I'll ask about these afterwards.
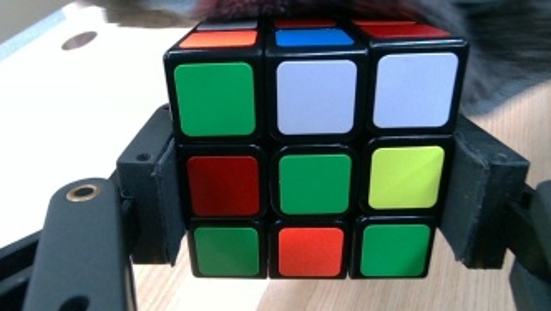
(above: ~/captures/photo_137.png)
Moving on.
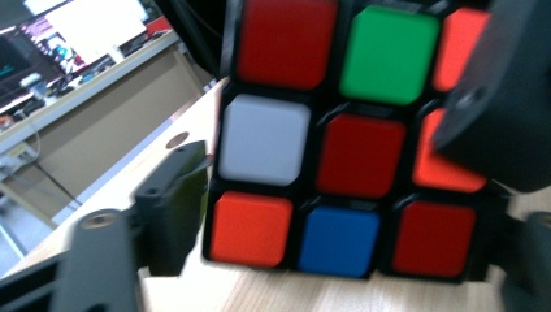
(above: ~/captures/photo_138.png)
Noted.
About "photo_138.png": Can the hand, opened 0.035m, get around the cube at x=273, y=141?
Yes
